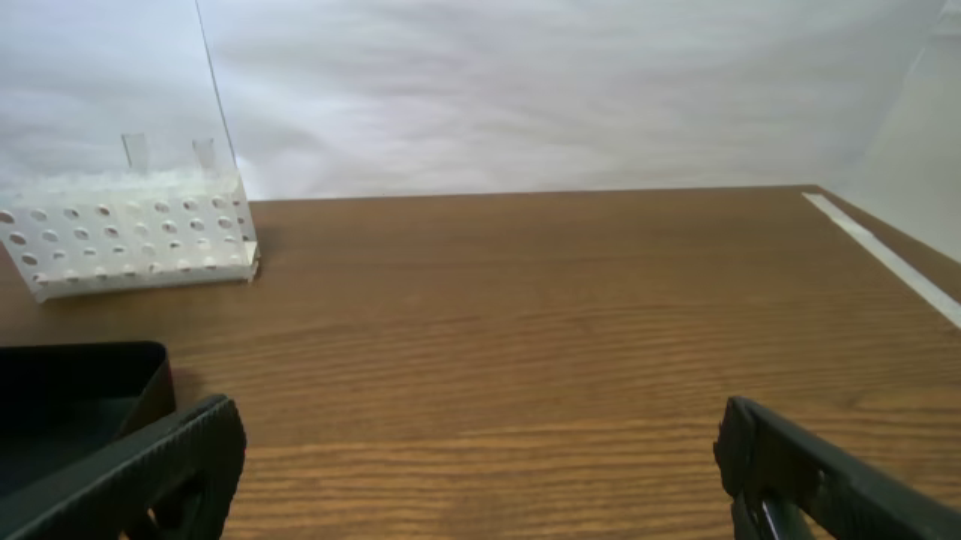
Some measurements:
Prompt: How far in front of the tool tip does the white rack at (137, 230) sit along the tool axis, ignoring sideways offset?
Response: 279 mm.

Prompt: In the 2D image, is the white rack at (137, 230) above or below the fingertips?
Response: Above.

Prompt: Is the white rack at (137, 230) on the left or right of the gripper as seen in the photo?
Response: Left.

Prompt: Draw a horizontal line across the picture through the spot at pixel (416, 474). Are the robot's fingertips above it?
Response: Yes.

